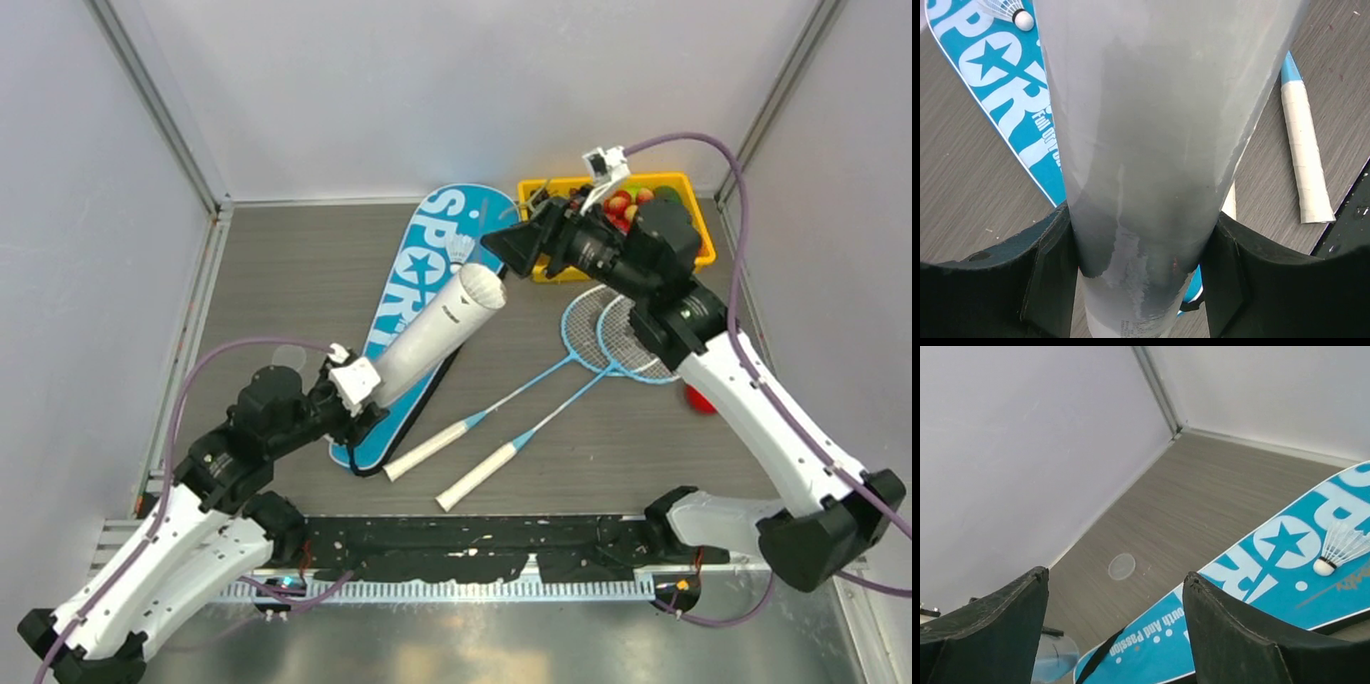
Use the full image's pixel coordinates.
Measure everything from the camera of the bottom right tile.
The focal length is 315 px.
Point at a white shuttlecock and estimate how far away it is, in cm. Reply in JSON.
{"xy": [1343, 546], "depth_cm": 43.9}
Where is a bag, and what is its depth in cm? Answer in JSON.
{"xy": [1247, 594], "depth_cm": 50.8}
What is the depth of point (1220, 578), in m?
0.543
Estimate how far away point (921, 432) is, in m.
0.613
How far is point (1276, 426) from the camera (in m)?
0.659
